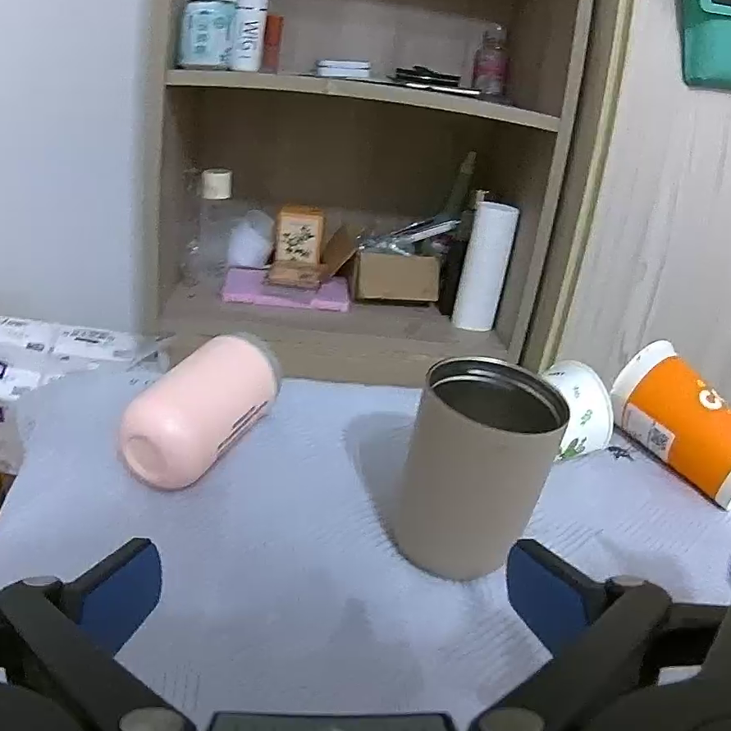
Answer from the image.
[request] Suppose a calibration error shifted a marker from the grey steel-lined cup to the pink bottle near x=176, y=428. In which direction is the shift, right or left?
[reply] left
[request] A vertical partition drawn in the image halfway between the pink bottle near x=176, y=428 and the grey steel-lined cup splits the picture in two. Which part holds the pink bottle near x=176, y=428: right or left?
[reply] left
